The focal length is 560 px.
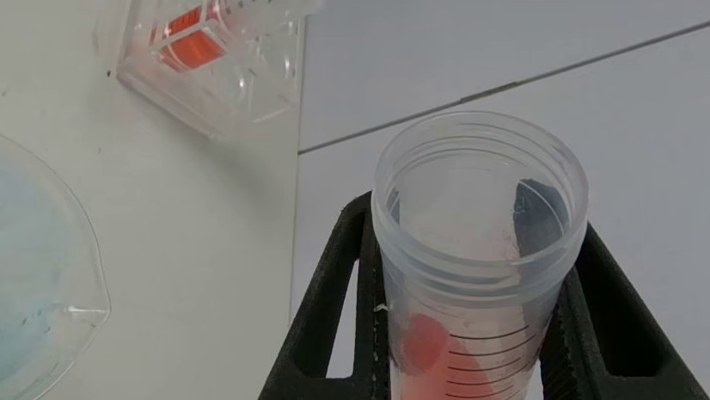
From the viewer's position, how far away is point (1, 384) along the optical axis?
8.99 inches

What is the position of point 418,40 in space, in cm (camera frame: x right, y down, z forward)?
(5.5, -13.5, 48.1)

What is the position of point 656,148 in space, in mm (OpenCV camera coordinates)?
(189, -33, 335)

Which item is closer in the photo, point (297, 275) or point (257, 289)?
point (257, 289)

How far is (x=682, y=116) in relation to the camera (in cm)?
33.5

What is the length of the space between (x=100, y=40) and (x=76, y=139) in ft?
0.222

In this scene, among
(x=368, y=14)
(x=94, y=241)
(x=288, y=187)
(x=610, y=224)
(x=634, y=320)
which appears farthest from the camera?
(x=368, y=14)

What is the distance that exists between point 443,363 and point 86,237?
0.779ft

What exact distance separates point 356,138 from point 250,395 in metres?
0.216

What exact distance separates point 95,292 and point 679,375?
274 mm

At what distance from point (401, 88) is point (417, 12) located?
0.260 ft

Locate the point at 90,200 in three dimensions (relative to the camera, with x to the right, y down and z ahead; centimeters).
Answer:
(-13.8, 0.1, 30.9)

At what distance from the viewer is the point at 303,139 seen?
0.502 meters

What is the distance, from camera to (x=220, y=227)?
0.390 metres

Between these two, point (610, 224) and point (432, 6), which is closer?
point (610, 224)

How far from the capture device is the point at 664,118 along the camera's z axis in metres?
0.340

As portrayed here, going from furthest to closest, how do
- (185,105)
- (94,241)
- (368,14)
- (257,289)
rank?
(368,14) → (257,289) → (185,105) → (94,241)

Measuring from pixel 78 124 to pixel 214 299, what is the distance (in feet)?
0.425

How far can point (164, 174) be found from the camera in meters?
0.360

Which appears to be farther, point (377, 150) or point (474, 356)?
point (377, 150)

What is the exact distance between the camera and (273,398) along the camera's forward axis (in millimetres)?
77

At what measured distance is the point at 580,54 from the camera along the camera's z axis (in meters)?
0.391

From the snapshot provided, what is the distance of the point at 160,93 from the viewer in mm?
360
